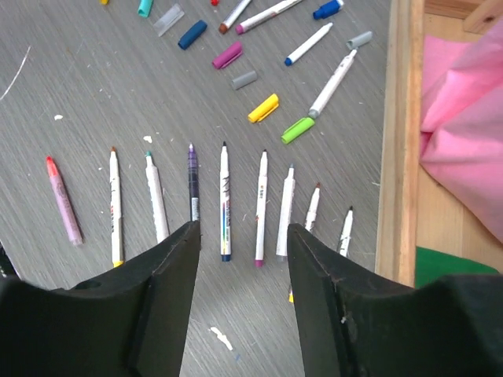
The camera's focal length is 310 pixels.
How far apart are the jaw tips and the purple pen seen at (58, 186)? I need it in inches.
10.8
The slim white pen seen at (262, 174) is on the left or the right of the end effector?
right
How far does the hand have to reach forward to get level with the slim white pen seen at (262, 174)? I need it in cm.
15.8
